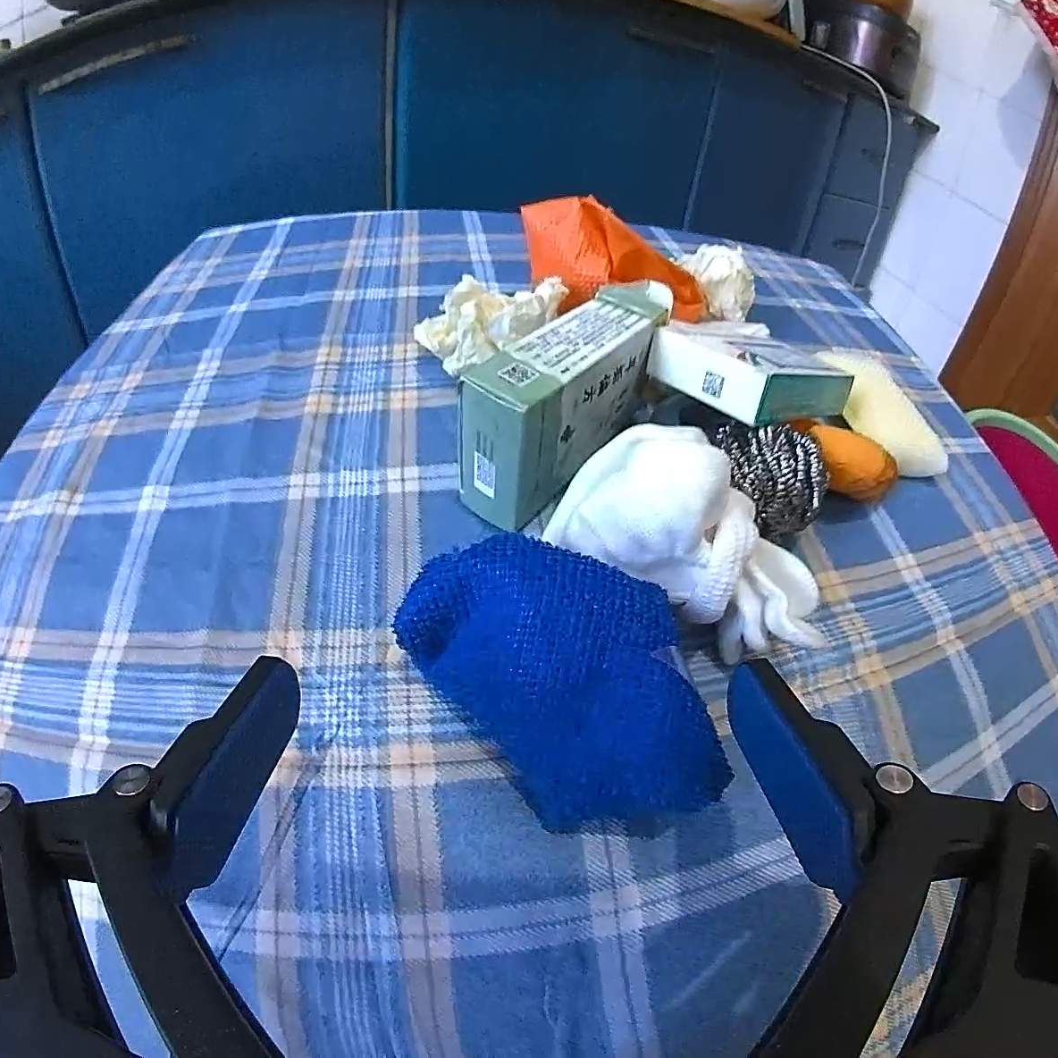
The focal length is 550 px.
Q: How wide must the gripper open to fit around the blue knitted cloth?
A: 5.3 cm
Q: Out of the orange bag near x=577, y=240 and the blue knitted cloth, which one is the farther away?
A: the orange bag
